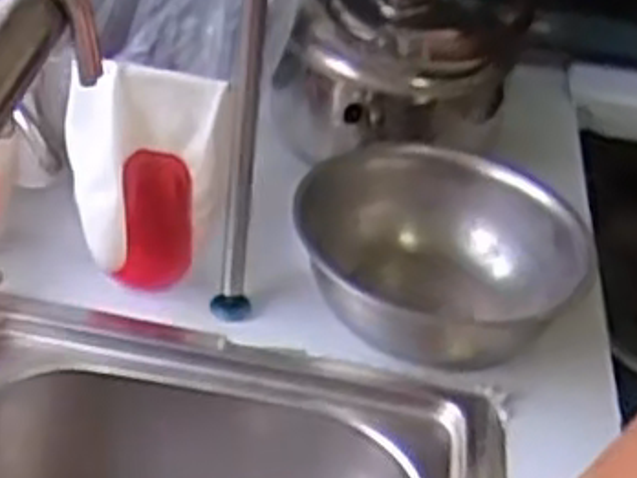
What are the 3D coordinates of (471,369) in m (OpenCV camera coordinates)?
(0.101, 0.086, 0.803)

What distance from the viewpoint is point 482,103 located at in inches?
38.07

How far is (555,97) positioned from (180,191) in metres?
0.513

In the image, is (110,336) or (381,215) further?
(381,215)

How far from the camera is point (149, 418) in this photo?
34.49 inches

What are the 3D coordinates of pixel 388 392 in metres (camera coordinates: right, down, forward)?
(0.046, 0.101, 0.791)

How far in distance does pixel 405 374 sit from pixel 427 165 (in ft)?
0.598

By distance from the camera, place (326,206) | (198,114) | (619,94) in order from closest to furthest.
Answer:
(198,114), (326,206), (619,94)

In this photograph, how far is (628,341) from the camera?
50.10 inches

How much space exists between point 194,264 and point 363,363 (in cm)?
13.8

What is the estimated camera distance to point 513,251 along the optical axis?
34.14 inches

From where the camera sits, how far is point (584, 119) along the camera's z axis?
1107 millimetres

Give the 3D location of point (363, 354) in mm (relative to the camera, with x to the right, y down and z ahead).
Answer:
(29, 77, 800)

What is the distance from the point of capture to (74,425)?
34.02 inches

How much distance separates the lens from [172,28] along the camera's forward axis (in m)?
0.856

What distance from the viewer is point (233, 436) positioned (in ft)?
2.905

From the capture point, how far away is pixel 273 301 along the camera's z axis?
0.848 meters

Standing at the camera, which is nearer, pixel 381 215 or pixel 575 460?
pixel 575 460

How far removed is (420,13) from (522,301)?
0.272m

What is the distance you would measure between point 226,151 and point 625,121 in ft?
1.648

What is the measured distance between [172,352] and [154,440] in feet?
0.346

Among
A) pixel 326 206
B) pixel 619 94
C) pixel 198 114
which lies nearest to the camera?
pixel 198 114
